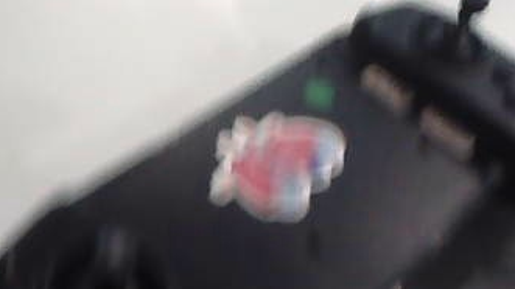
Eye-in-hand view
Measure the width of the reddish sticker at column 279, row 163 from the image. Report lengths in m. roughly 0.040 metres
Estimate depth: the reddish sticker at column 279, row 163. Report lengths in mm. 219 millimetres.
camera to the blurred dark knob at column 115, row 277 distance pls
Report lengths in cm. Close to 16.4 centimetres.
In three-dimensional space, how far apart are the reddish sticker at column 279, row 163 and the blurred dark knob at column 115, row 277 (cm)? The distance is about 7.7 centimetres.
